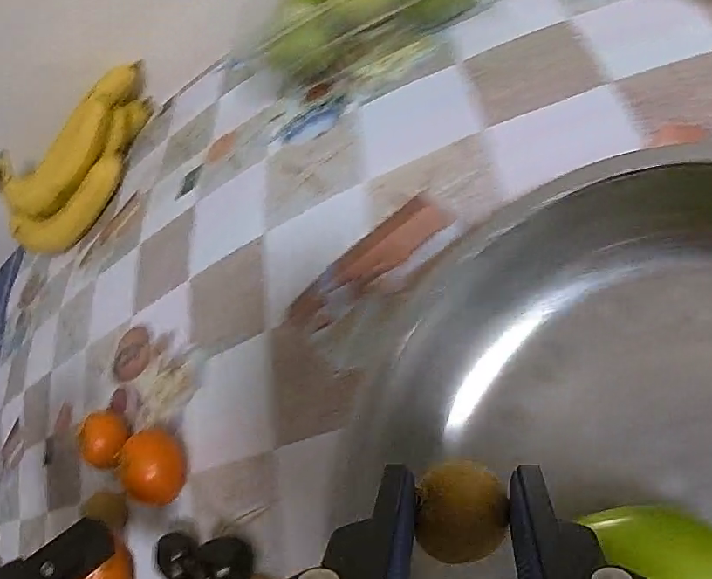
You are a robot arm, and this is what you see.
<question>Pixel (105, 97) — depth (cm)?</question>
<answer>45.1 cm</answer>
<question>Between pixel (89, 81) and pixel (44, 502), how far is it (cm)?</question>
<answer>39.6 cm</answer>
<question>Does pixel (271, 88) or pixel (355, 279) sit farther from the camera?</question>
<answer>pixel (271, 88)</answer>
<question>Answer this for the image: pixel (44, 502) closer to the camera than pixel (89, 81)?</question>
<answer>yes</answer>
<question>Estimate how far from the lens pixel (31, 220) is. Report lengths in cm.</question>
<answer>49.4 cm</answer>
